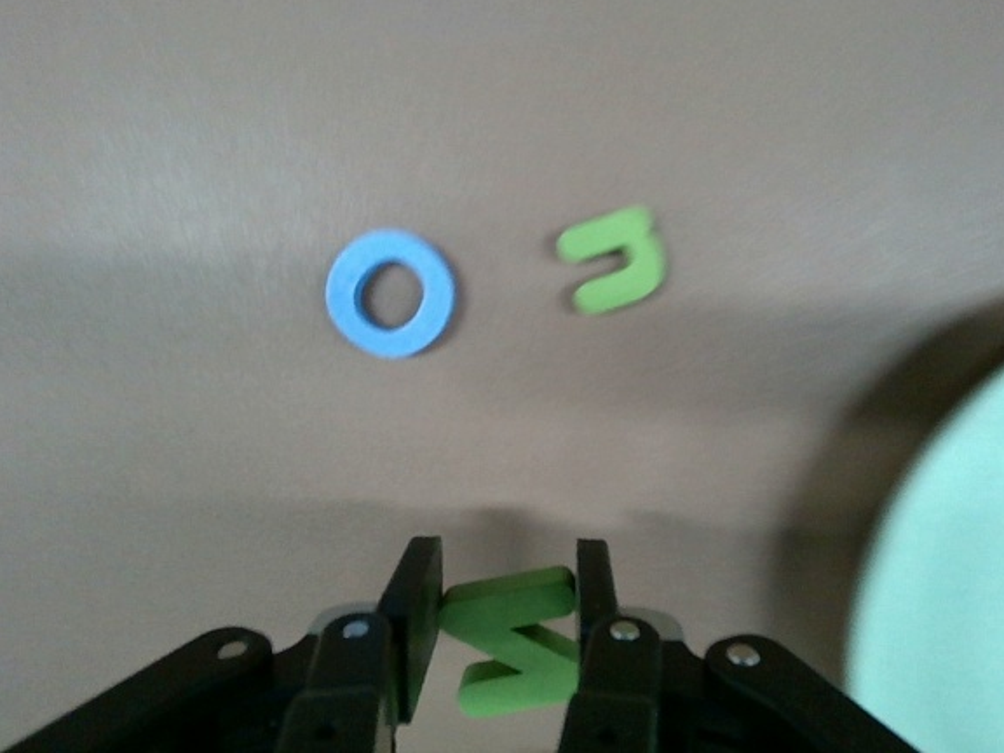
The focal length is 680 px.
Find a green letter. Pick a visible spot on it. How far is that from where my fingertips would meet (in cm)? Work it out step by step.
Where the fingertips would meet: at (506, 597), depth ~ 16.4 cm
Green letter: at (509, 642), depth ~ 15.6 cm
Ahead = object depth - fingertip depth = 15.6 - 16.4 = -0.8 cm
Right of the fingertips ~ 0.1 cm
Down from the fingertips ~ 0.7 cm
Straight-line distance = sqrt(ahead**2 + right**2 + down**2) = sqrt((-0.8)**2 + 0.1**2 + 0.7**2) = 1.1 cm
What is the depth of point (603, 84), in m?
0.175
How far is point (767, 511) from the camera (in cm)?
18.5
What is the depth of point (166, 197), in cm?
17.6
